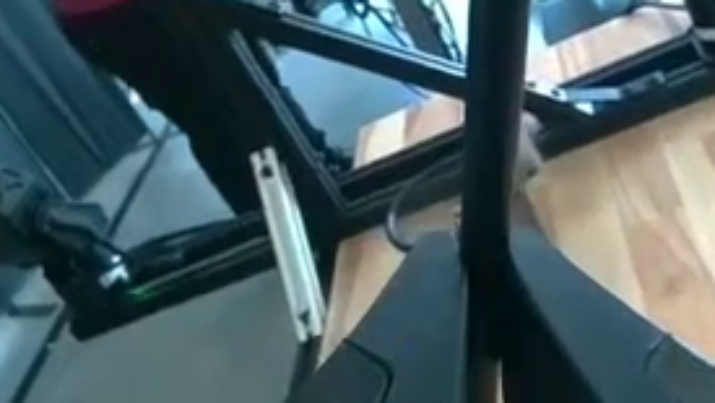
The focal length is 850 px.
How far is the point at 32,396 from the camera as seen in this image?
2.55 metres

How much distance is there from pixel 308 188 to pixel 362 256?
0.232ft

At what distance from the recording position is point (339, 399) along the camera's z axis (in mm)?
66

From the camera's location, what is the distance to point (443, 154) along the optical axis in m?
0.72

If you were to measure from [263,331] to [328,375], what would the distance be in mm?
655

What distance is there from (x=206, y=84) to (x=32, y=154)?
2847 millimetres

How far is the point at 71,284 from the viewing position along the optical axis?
0.78 meters

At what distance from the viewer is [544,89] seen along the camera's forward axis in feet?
2.10

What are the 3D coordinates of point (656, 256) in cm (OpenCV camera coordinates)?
(18.8, 3.4, 52.3)

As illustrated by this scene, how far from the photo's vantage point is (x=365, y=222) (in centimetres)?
72.2

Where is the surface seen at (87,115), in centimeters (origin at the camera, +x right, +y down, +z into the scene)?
(-110.1, -35.8, 352.7)

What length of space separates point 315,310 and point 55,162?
2943 millimetres

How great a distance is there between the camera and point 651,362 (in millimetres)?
70

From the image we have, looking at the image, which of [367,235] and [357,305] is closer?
[357,305]

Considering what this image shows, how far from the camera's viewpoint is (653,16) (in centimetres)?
73.9

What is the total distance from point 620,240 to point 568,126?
12.7cm

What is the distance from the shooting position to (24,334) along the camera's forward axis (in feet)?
9.51

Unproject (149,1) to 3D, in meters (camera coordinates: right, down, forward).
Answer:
(-0.150, -0.146, 0.613)

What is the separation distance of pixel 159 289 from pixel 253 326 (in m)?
0.12
